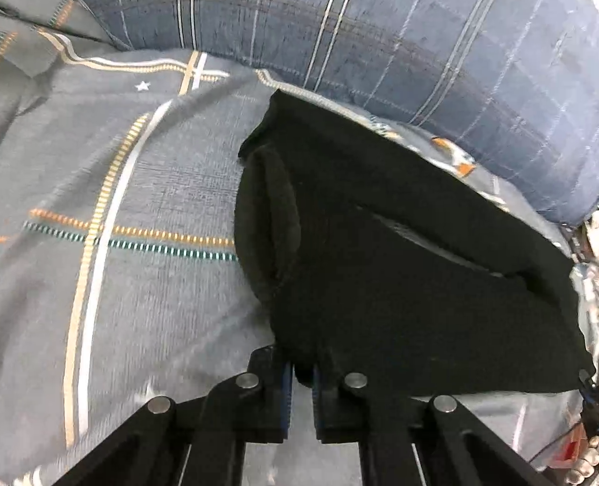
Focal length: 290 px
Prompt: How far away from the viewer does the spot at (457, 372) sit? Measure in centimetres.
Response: 15.2 centimetres

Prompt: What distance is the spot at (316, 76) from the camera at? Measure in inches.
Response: 12.7 inches

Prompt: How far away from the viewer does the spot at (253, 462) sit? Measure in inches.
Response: 5.3 inches

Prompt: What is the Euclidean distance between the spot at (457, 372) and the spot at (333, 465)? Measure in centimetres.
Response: 10.5 centimetres

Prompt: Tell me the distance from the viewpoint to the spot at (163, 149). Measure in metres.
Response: 0.188 metres

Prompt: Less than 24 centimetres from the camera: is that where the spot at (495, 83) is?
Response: no

